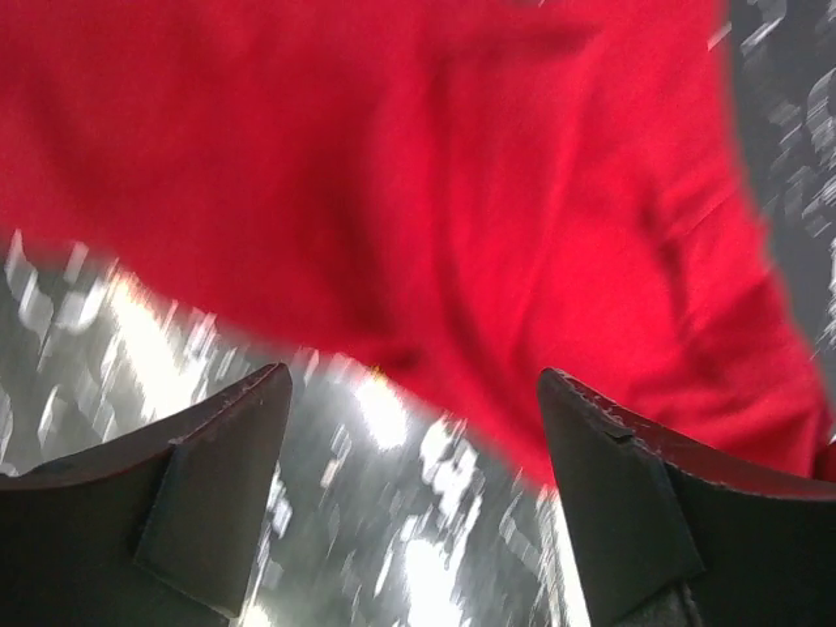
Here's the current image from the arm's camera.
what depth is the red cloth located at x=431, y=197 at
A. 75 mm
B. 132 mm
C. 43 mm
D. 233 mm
D. 233 mm
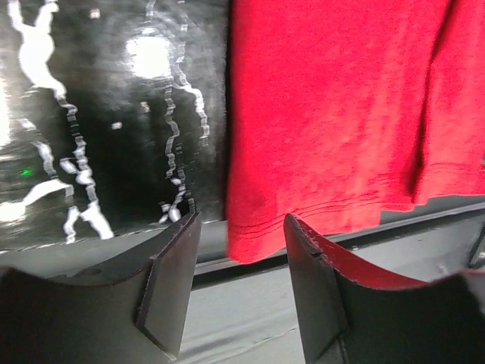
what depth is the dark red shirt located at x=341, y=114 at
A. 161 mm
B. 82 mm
A. 161 mm
